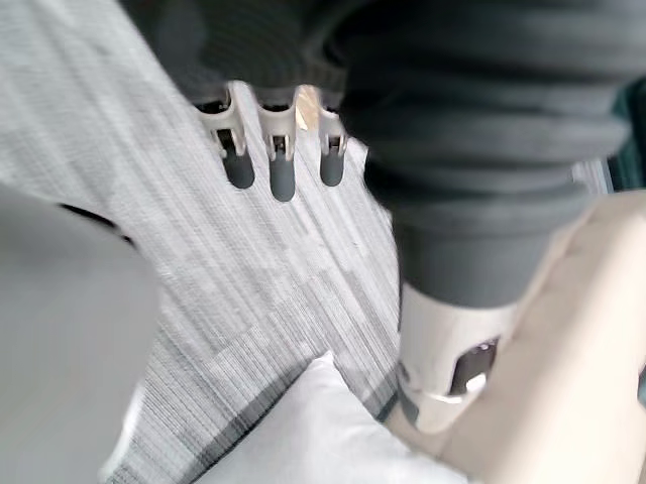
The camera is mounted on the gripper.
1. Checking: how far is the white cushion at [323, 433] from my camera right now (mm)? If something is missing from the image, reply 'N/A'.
556 mm
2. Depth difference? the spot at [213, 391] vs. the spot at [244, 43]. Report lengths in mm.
511 mm
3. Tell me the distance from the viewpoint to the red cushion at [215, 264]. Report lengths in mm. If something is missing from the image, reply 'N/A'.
N/A
